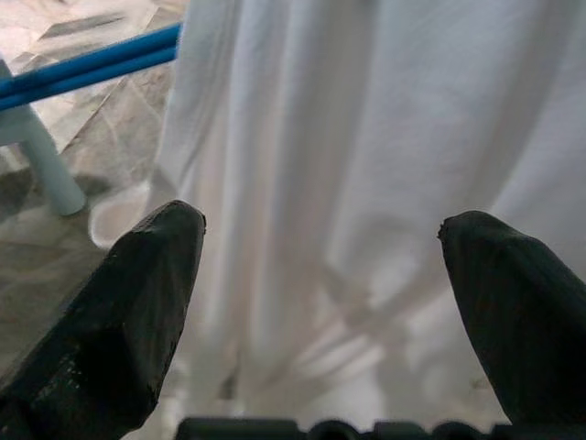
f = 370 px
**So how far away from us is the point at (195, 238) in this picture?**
9.3cm

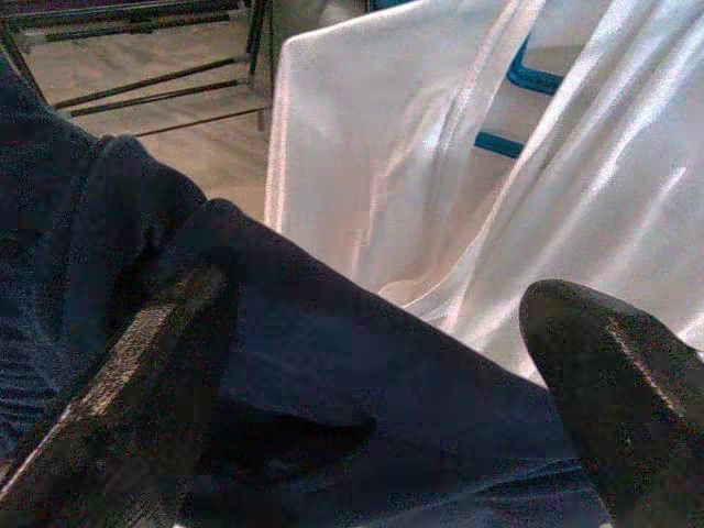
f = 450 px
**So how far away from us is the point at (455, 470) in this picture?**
11.4cm

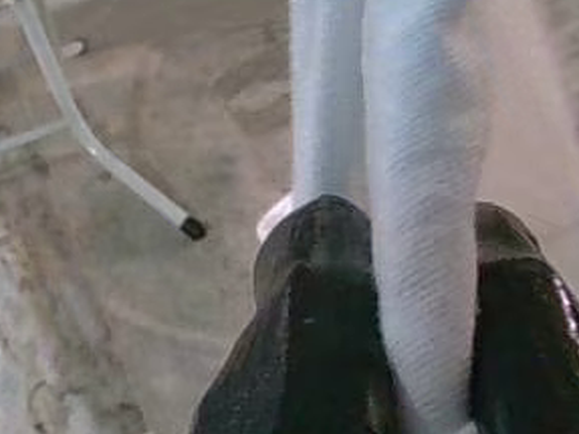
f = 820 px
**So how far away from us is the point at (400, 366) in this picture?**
6.3cm

